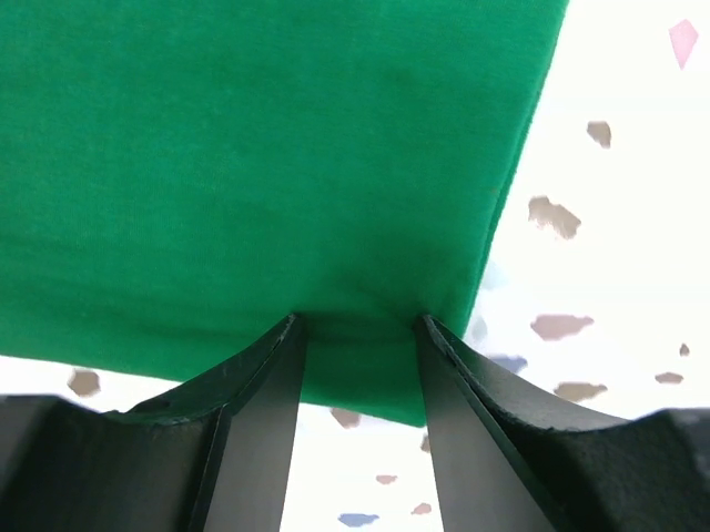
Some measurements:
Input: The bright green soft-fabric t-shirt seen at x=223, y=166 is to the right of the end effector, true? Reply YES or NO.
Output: NO
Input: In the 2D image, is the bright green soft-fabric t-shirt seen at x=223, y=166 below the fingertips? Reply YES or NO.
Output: NO
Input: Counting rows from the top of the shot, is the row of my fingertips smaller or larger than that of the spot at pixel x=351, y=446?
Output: smaller
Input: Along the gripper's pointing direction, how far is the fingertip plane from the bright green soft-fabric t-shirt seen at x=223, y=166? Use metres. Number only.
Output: 0.023
